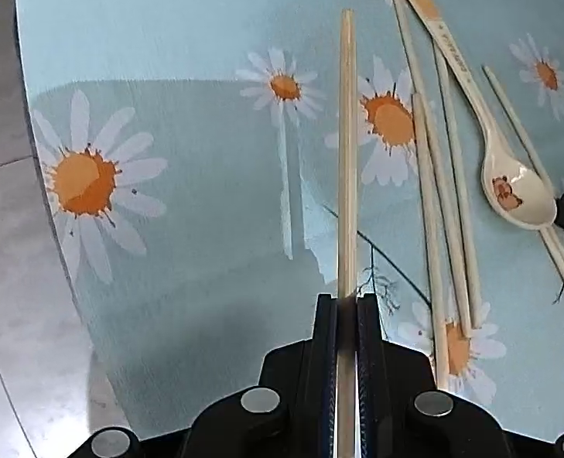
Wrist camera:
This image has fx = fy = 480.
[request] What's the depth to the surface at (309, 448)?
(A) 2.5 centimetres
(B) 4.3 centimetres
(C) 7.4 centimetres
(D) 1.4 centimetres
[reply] (C) 7.4 centimetres
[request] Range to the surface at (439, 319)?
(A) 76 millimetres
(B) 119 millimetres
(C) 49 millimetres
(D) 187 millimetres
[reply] (D) 187 millimetres
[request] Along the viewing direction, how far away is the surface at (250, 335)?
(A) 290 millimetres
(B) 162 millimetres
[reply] (B) 162 millimetres
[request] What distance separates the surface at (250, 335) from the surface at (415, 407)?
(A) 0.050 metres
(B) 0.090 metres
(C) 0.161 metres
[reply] (B) 0.090 metres
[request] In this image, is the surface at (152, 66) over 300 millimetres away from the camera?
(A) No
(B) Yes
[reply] (A) No
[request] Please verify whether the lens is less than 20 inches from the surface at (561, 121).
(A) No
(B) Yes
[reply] (B) Yes
